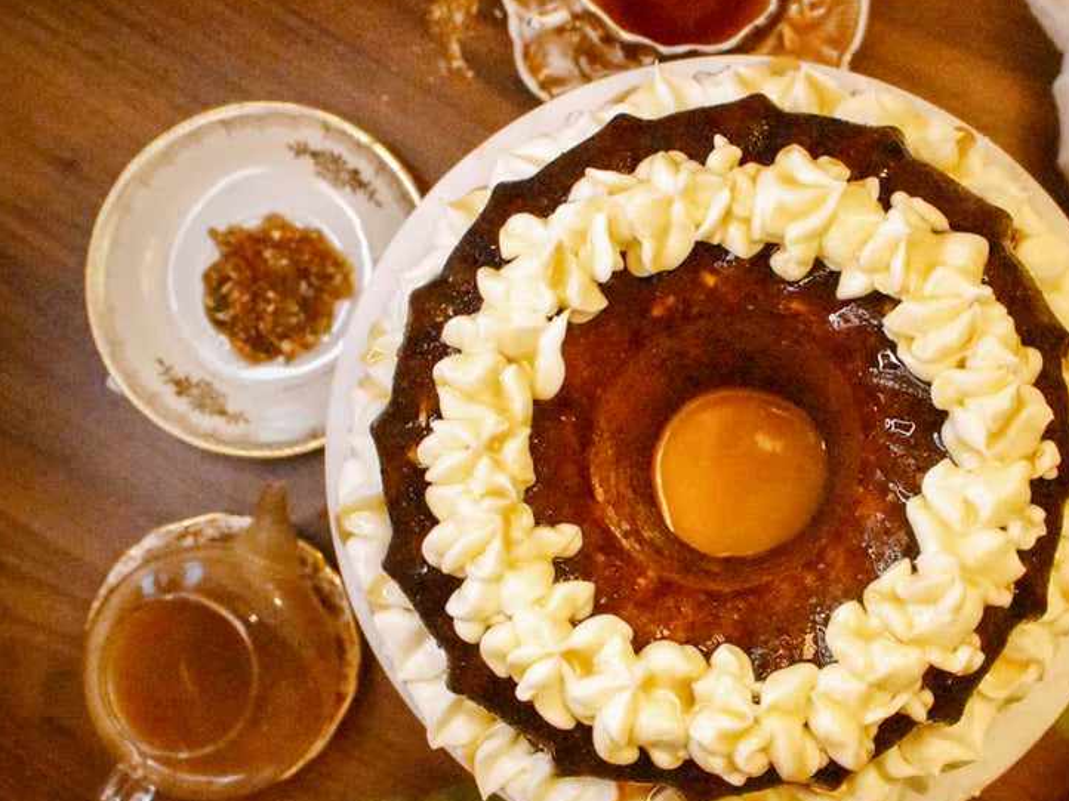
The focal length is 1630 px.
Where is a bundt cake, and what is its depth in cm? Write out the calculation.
Pixel: (782, 323)
Edges: (476, 773), (985, 148)
Size in the image = √((985 − 476)² + (773 − 148)²) = 806 px
True size ≈ 27.3 cm
Depth = focal length × true size ÷ size in the image = 1630 × 27.3 ÷ 806 = 55.2 cm
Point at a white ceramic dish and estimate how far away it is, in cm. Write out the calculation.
Pixel: (1009, 721)
Edges: (416, 213), (1041, 727)
Size in the image = √((1041 − 416)² + (727 − 213)²) = 809 px
True size ≈ 30.0 cm
Depth = focal length × true size ÷ size in the image = 1630 × 30.0 ÷ 809 = 60.4 cm
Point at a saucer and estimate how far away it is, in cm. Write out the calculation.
Pixel: (181, 252)
Edges: (162, 428), (302, 105)
Size in the image = √((302 − 162)² + (428 − 105)²) = 352 px
True size ≈ 15.4 cm
Depth = focal length × true size ÷ size in the image = 1630 × 15.4 ÷ 352 = 71.3 cm
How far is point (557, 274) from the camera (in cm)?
54.3
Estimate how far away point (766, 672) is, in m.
0.55
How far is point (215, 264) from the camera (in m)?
0.72
